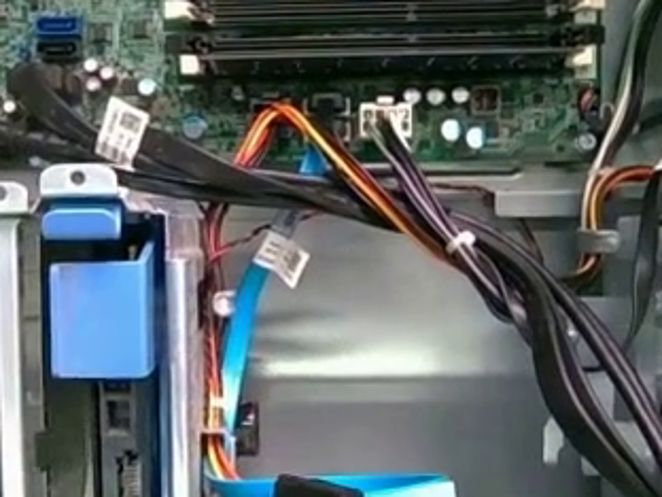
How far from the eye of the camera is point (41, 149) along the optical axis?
10.46 inches

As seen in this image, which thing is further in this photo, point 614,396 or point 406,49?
point 406,49

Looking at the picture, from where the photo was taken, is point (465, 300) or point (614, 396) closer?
point (614, 396)

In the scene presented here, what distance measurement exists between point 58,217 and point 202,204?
106 mm

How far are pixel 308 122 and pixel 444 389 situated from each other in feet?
0.426

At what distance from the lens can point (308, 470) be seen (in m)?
0.344

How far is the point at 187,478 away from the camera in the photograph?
19.7 cm

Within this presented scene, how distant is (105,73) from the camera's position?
0.309m

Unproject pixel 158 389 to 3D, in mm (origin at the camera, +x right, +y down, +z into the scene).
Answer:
(-42, 34, 199)

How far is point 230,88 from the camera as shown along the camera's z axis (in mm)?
322

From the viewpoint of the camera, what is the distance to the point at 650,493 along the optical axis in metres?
0.222

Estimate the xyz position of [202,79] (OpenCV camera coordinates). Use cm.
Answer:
(-5.0, -6.5, 32.1)

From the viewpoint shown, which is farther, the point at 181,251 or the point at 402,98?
the point at 402,98

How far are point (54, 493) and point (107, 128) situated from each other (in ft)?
0.374

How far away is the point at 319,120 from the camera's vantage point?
292 mm

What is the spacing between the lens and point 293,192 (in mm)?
267
